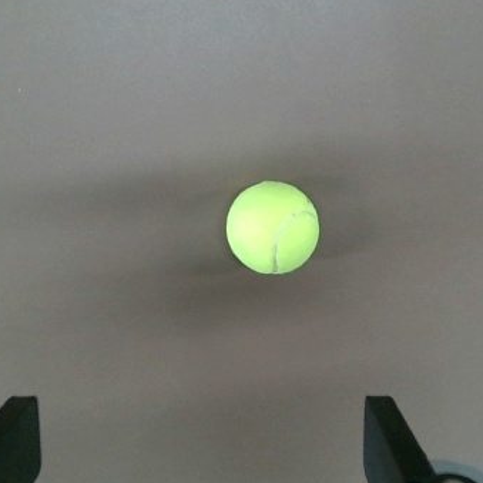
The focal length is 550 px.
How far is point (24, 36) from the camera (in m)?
0.390
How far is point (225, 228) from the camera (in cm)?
42.5
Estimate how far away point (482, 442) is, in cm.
47.4
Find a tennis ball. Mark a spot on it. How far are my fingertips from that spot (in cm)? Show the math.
Where the fingertips would meet: pixel (203, 405), depth ≈ 16.4 cm
Tennis ball: pixel (272, 228), depth ≈ 37.0 cm
Forward = object depth - fingertip depth = 37.0 - 16.4 = 20.6 cm
Right of the fingertips ≈ 3.4 cm
Down from the fingertips ≈ -4.1 cm
Straight-line distance = sqrt(forward^2 + right^2 + down^2) = sqrt(20.6^2 + 3.4^2 + (-4.1)^2) = 21.3 cm
